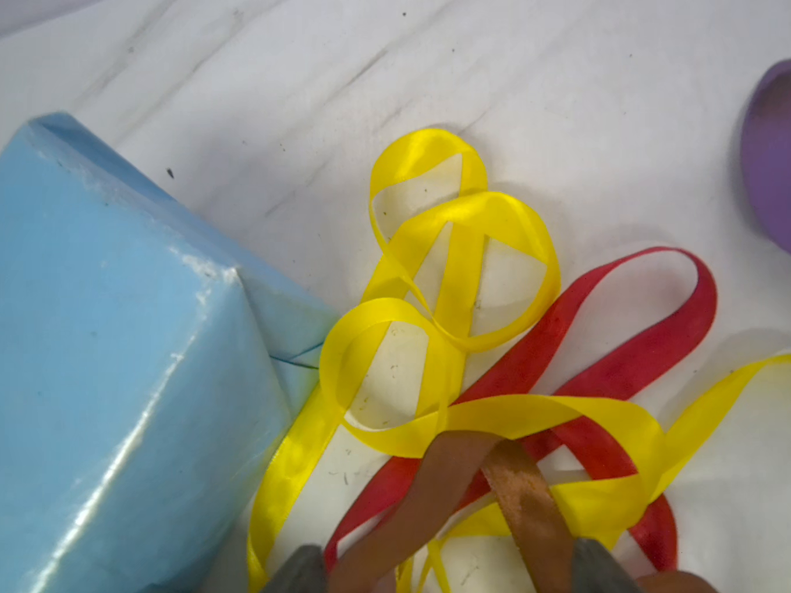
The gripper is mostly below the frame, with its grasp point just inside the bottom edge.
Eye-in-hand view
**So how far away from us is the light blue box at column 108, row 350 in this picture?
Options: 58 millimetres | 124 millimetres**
124 millimetres

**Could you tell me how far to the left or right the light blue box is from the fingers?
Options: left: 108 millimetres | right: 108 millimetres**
left: 108 millimetres

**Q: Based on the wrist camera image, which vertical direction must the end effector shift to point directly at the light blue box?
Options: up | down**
up

